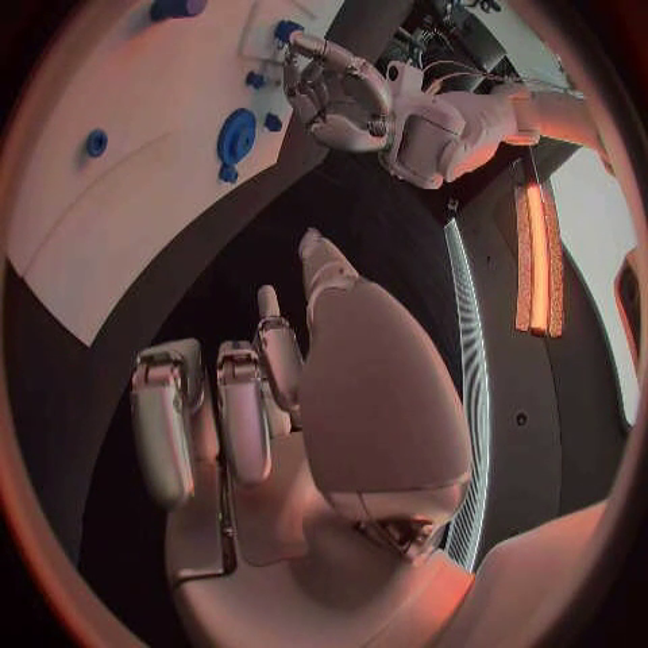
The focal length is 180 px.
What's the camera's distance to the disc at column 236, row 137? About 15.6 centimetres
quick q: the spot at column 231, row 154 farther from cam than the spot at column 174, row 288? Nope
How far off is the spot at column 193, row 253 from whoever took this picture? About 24.2 centimetres
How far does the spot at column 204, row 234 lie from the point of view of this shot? About 24.6 centimetres
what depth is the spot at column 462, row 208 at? About 206.9 centimetres
